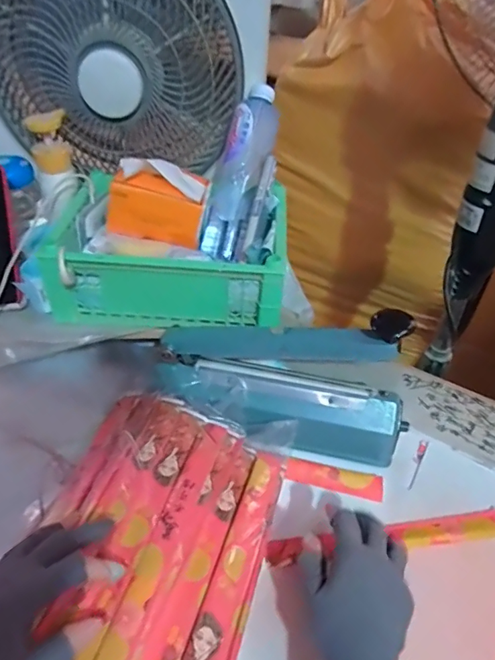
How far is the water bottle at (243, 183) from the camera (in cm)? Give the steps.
Endpoints: (266, 84), (218, 259)
Physical size ~ 23.5 cm
Size in the image = sqrt((266 - 218)**2 + (259 - 84)**2) = 181 px
Focal length ~ 480 px
Distance from the camera = focal length * physical size / size in the image = 480 * 23.5 / 181 = 62.3 cm
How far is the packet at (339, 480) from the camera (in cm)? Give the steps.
Endpoints: (285, 470), (383, 490)
Physical size ~ 11.6 cm
Size in the image = sqrt((383 - 285)**2 + (490 - 470)**2) = 100 px
Distance from the camera = focal length * physical size / size in the image = 480 * 11.6 / 100 = 55.7 cm
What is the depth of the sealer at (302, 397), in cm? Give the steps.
Endpoints: (162, 379), (400, 399)
Physical size ~ 27.1 cm
Size in the image = sqrt((400 - 162)**2 + (399 - 379)**2) = 239 px
Distance from the camera = focal length * physical size / size in the image = 480 * 27.1 / 239 = 54.4 cm
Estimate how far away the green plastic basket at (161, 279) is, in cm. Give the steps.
Endpoints: (38, 249), (287, 265)
Physical size ~ 32.1 cm
Size in the image = sqrt((287 - 38)**2 + (265 - 249)**2) = 250 px
Distance from the camera = focal length * physical size / size in the image = 480 * 32.1 / 250 = 61.6 cm
